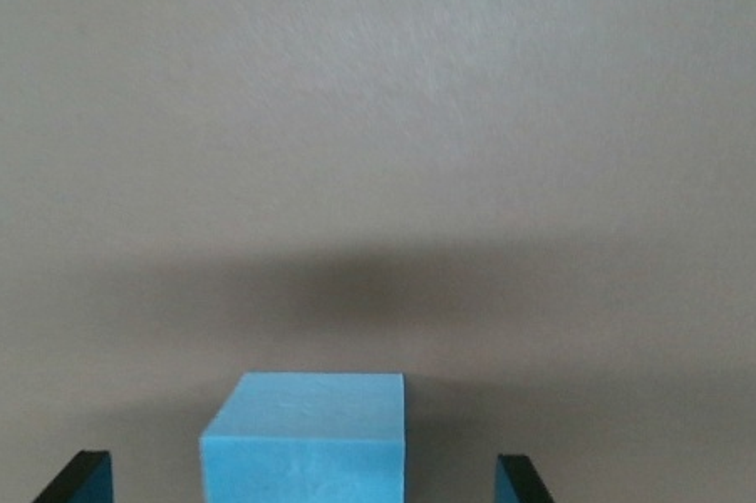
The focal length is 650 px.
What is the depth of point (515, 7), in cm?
21.7
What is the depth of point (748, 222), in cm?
22.1
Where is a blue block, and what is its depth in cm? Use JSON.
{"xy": [302, 450], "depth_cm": 17.4}
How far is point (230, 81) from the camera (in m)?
0.226
